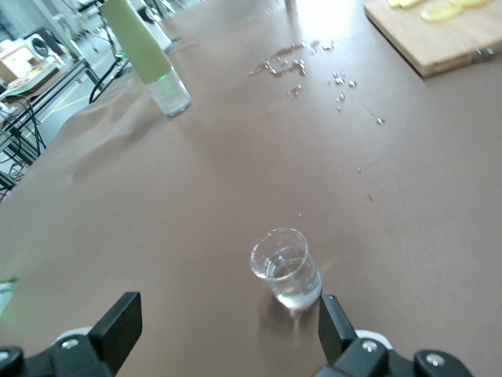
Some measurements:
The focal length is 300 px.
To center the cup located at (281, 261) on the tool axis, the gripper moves 40 mm right and 26 mm down.
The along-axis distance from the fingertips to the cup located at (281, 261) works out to 133 mm.
